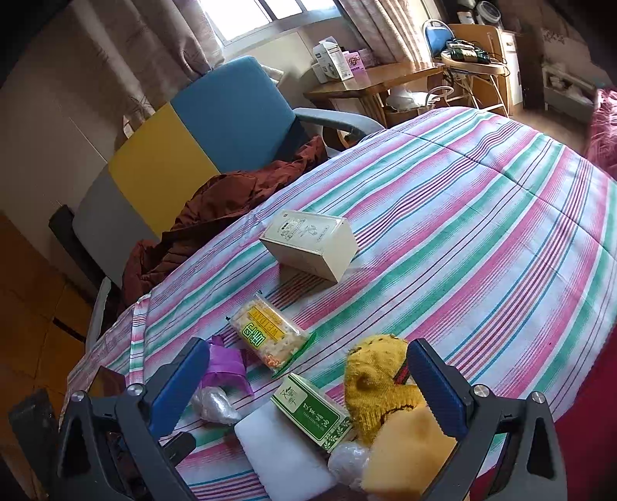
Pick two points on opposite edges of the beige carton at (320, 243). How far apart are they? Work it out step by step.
Physical size ≈ 10.8 cm
Endpoints: (269, 225), (354, 255)
Size in the image = √((354 - 269)² + (255 - 225)²) = 90 px
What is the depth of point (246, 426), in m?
0.179
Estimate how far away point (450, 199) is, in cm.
25.4
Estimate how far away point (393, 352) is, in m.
0.142
